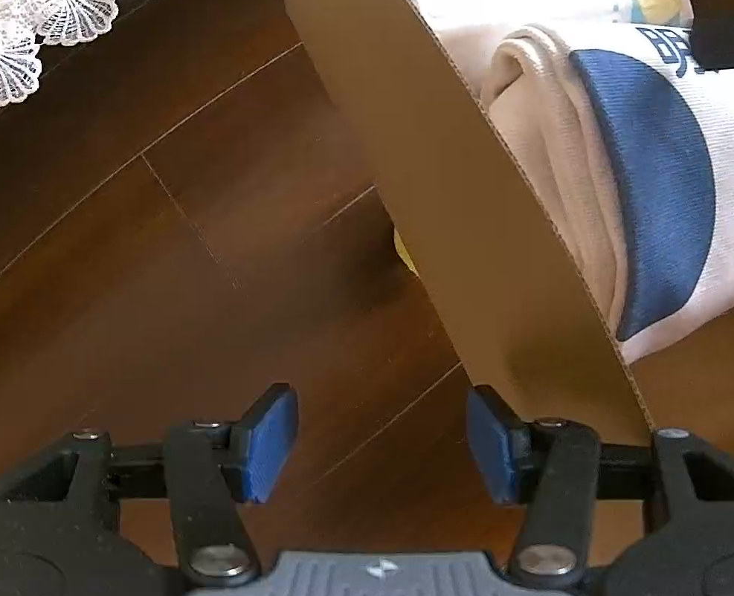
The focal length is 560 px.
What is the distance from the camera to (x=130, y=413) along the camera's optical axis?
0.361 metres

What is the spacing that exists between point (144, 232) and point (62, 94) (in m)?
0.146

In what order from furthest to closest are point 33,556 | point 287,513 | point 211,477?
point 287,513 > point 211,477 > point 33,556

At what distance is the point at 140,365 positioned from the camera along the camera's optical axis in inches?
14.34

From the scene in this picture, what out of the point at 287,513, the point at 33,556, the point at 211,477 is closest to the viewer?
the point at 33,556

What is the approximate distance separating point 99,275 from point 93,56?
0.181 m

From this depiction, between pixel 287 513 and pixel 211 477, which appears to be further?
pixel 287 513

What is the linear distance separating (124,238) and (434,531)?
0.983 feet

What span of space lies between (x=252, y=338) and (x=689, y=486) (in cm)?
32.2

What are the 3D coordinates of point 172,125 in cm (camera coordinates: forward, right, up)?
(38.3, -14.5, 12.7)

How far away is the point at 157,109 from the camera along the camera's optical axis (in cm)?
38.4

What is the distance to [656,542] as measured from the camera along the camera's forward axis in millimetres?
60

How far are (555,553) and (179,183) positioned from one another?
37.2cm

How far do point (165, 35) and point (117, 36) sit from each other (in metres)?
0.042

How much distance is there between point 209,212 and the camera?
1.239ft

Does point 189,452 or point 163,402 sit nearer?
point 189,452

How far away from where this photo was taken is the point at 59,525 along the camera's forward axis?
6.4 centimetres

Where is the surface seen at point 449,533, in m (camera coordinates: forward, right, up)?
(0.354, 0.055, -0.162)

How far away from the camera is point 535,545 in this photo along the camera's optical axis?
6.5cm

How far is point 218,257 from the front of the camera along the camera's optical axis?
37.5 centimetres

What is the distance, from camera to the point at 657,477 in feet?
0.270

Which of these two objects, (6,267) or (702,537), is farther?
(6,267)

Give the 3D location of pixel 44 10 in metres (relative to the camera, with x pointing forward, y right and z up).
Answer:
(0.238, -0.179, 0.154)
